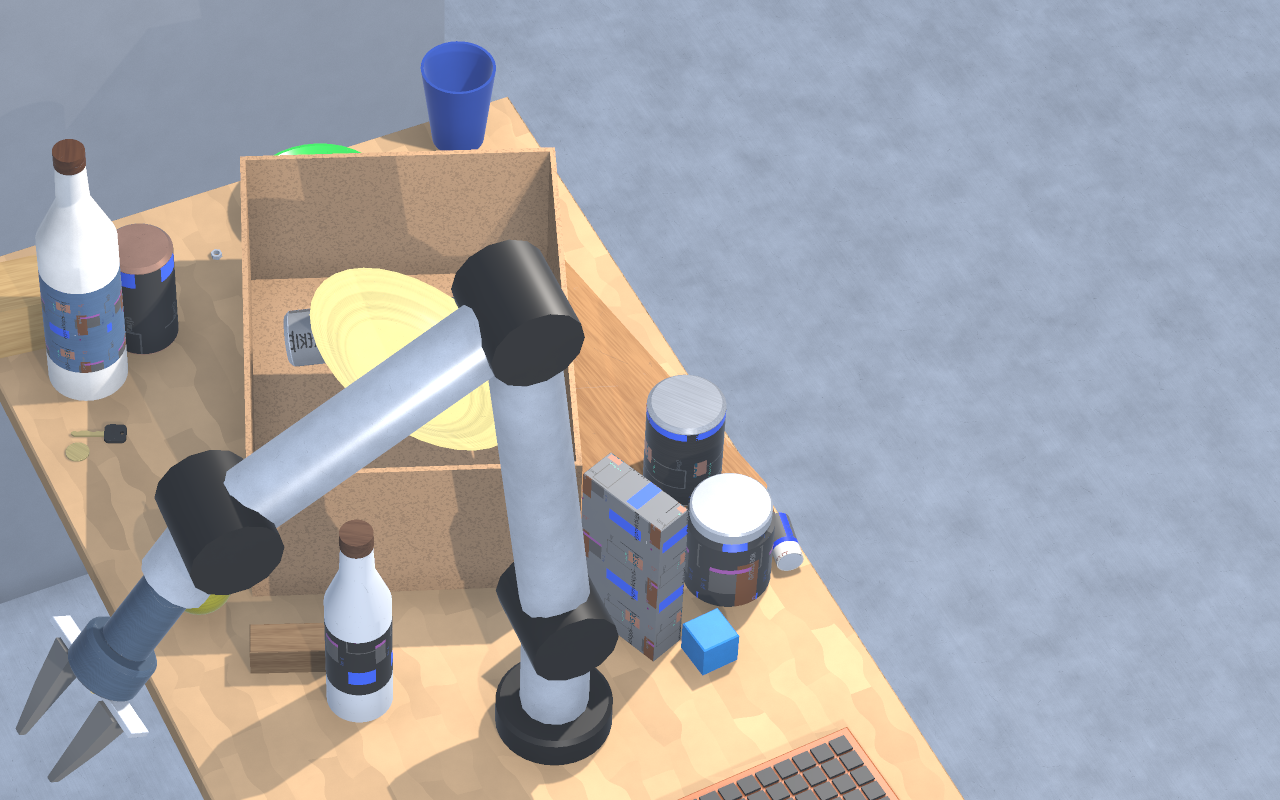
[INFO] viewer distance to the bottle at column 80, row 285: 4.04 metres
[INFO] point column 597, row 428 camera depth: 4.16 metres
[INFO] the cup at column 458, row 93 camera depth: 4.31 metres
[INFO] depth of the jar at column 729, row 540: 3.94 metres
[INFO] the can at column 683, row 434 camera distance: 4.02 metres
